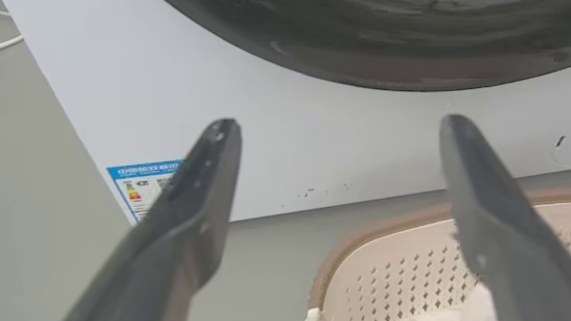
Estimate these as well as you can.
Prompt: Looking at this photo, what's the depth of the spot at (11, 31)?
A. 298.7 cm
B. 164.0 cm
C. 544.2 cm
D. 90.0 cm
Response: D

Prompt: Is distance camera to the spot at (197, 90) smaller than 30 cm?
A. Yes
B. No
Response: B

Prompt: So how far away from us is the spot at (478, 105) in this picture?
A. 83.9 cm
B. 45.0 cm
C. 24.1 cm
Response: B

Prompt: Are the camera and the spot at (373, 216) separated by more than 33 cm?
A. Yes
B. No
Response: A

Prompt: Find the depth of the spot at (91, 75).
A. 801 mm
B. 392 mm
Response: B

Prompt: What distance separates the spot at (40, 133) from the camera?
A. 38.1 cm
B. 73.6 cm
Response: B

